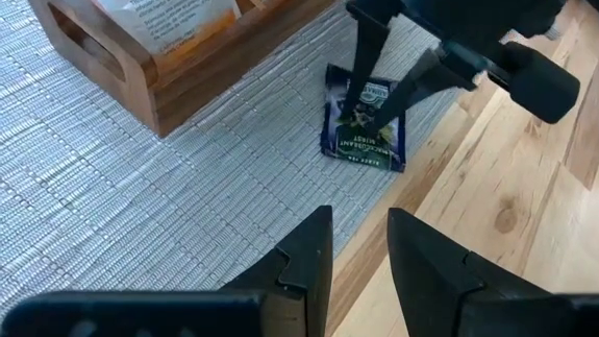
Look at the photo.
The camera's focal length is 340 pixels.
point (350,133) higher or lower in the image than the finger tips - Higher.
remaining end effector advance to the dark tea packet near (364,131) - 14.3 centimeters.
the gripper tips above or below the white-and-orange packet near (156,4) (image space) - Below.
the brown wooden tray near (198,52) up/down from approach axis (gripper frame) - Up by 5.1 centimeters.
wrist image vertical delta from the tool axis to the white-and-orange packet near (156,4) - Up by 7.2 centimeters.
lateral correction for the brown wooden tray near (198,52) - Left.
